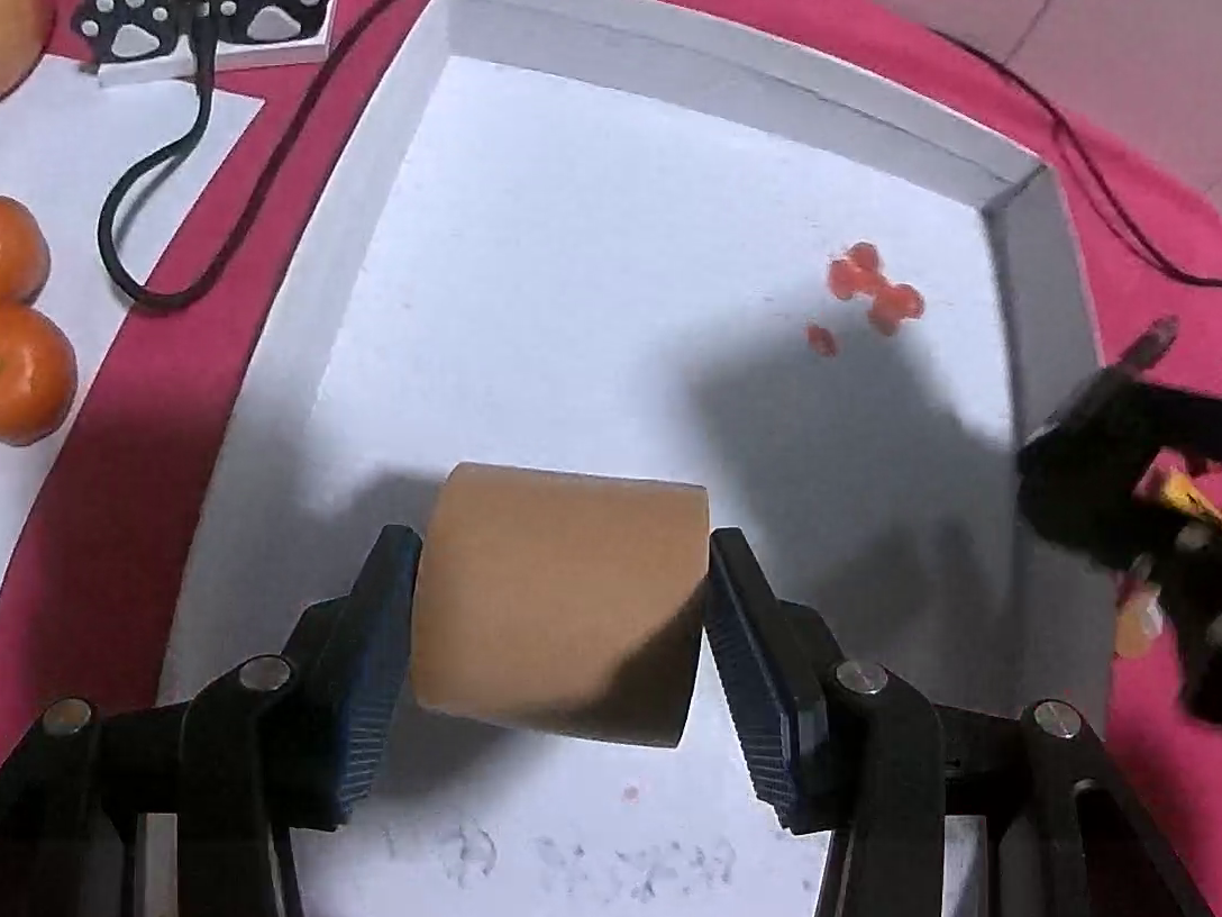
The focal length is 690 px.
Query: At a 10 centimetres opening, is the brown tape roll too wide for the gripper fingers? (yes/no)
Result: No
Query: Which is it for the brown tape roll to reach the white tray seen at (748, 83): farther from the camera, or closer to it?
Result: farther
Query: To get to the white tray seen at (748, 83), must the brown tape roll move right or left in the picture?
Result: right
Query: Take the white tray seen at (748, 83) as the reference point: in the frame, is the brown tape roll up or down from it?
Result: down
